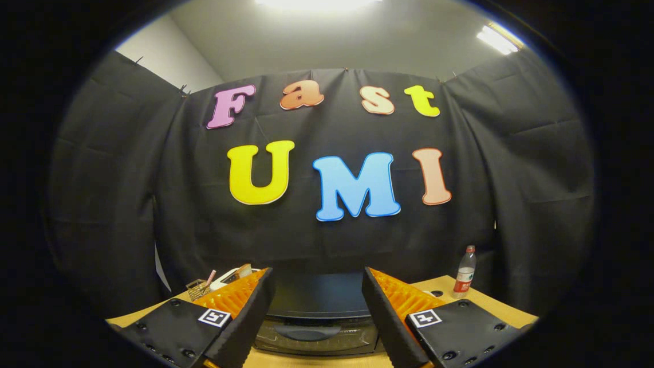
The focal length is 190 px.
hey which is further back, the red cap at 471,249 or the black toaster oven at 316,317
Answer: red cap
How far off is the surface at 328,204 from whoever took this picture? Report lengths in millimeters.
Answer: 787
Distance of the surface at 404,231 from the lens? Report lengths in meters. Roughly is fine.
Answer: 0.75
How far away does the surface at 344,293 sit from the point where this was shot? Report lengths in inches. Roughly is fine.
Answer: 13
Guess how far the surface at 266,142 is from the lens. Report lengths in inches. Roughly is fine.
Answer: 35
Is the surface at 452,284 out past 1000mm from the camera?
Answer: No
